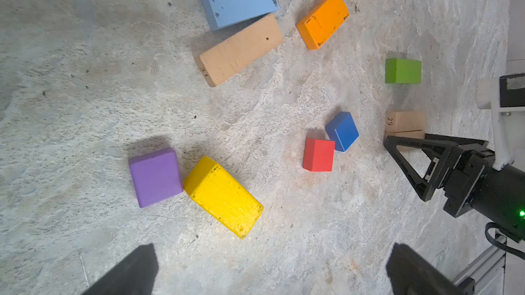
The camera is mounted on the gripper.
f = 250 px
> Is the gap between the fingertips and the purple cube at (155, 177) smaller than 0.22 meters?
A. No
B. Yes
B
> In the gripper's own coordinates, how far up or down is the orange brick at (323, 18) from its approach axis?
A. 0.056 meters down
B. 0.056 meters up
B
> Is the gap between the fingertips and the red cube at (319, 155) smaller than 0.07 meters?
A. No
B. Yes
A
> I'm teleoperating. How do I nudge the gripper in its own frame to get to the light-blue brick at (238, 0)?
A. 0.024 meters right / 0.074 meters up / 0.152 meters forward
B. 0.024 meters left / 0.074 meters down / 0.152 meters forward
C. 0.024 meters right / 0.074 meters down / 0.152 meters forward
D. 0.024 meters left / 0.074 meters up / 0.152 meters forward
D
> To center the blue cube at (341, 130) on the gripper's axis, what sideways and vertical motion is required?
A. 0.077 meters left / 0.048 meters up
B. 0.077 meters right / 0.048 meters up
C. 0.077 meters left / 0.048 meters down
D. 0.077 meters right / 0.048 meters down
D
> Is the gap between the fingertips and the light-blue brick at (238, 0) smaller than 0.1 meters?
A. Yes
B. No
B
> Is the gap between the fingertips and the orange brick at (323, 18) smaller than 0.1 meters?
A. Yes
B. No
B
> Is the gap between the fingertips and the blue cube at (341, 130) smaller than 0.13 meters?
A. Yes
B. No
B
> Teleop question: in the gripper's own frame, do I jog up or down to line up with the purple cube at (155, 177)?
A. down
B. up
A
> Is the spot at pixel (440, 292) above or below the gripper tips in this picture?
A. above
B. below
B
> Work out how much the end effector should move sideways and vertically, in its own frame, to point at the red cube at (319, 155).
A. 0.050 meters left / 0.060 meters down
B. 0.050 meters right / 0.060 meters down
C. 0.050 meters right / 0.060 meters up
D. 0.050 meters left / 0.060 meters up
B
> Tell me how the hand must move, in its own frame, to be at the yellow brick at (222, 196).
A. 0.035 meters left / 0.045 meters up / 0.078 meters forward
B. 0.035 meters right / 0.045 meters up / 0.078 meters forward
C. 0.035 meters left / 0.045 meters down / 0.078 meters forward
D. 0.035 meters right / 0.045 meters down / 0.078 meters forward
C
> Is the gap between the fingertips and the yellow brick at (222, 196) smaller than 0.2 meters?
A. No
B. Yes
B
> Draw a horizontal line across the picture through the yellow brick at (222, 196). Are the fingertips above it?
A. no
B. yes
A
